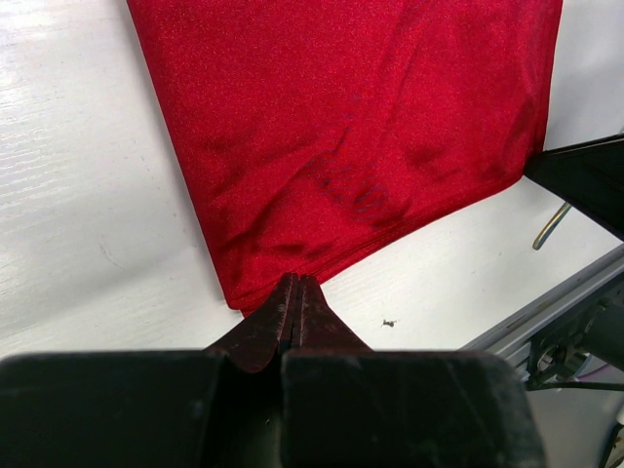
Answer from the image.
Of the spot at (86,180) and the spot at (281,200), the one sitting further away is the spot at (281,200).
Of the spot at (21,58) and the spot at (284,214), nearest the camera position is the spot at (21,58).
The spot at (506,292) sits 33.4 centimeters from the camera.
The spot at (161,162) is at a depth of 15.2 centimeters.
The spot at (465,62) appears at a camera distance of 21.1 centimeters.
